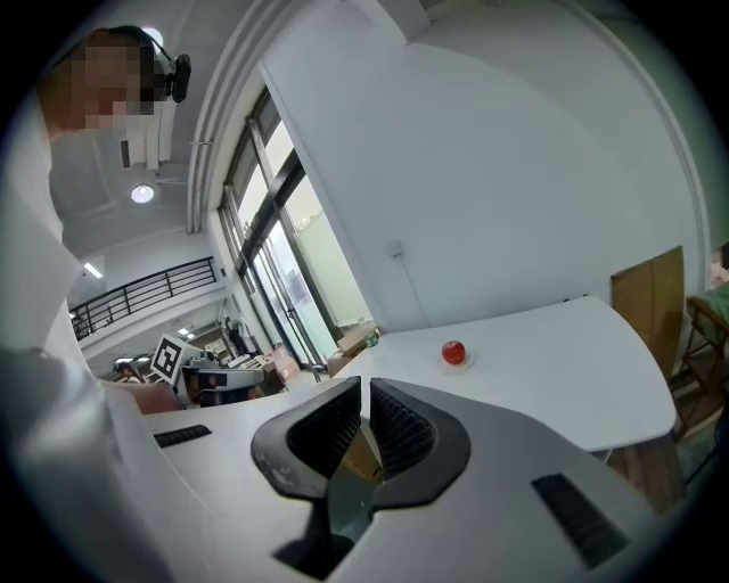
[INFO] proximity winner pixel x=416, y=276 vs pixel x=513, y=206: pixel x=513, y=206
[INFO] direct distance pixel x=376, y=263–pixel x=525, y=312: 808 millimeters
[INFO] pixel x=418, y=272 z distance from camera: 923 millimeters
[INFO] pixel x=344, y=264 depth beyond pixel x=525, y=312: 1066 millimeters
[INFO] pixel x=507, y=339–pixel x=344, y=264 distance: 1386 millimeters
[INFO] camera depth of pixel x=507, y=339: 481 millimeters
